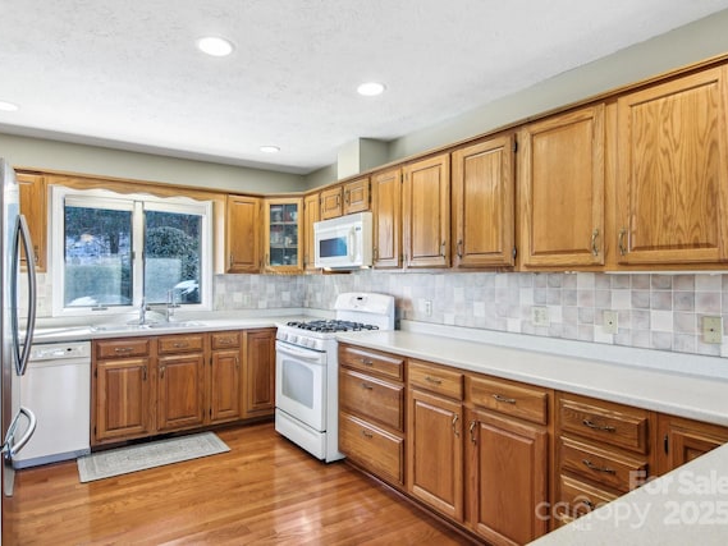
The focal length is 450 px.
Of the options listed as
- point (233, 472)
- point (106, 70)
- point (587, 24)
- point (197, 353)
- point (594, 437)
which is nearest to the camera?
point (594, 437)

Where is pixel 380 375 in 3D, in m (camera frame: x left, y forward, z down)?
(-0.10, 2.83, 0.64)

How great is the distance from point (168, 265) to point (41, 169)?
1.27m

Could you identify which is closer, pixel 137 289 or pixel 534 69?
pixel 534 69

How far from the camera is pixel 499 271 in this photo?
8.27ft

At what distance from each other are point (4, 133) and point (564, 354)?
4256 mm

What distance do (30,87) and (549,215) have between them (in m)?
3.09

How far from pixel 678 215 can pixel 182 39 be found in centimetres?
232

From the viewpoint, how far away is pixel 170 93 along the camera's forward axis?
2.80m

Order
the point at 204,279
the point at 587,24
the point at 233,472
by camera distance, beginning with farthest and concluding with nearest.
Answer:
the point at 204,279 → the point at 233,472 → the point at 587,24

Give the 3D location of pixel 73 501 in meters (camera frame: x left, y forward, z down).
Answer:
(1.73, 2.64, 1.36)

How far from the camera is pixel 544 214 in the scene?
228 cm

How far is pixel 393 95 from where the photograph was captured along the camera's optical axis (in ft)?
9.39

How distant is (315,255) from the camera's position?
4064mm

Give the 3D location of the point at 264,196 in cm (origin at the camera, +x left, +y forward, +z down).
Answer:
(99, 444, -76)

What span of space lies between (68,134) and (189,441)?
8.76 feet

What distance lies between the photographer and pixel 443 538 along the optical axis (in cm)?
232

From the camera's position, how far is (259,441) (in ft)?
11.9

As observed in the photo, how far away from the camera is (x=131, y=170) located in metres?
3.97

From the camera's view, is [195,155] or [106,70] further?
[195,155]

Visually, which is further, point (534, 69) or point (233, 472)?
point (233, 472)

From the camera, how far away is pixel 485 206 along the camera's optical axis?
2.58 metres

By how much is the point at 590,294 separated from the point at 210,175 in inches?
140
